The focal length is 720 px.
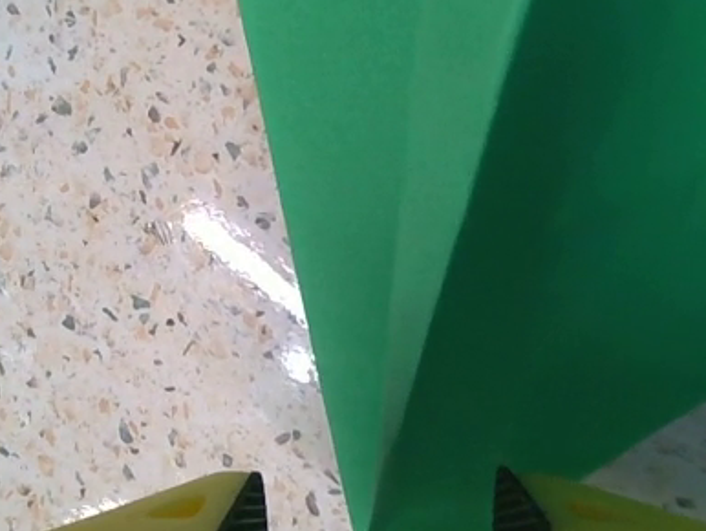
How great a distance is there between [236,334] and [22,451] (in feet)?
0.198

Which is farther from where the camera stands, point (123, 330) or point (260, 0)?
point (123, 330)

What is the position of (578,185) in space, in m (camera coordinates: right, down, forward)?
(0.029, -0.010, 0.089)

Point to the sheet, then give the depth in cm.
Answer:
[551, 162], 9.0 cm

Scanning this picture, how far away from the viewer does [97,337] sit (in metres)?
0.134

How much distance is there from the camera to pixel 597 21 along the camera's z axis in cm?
8.5

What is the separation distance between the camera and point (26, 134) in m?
0.133

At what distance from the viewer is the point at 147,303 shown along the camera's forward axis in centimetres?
12.7

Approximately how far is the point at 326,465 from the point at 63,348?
0.188ft

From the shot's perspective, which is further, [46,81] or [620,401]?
[46,81]

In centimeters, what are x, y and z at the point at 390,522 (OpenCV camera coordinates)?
(0.6, 4.0, 11.2)

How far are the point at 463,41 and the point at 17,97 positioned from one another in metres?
0.086

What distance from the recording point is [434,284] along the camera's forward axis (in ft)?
0.330

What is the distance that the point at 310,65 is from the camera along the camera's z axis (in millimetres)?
106

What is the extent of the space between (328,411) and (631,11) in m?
0.073

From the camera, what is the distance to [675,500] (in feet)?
0.314

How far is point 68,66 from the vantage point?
0.416ft
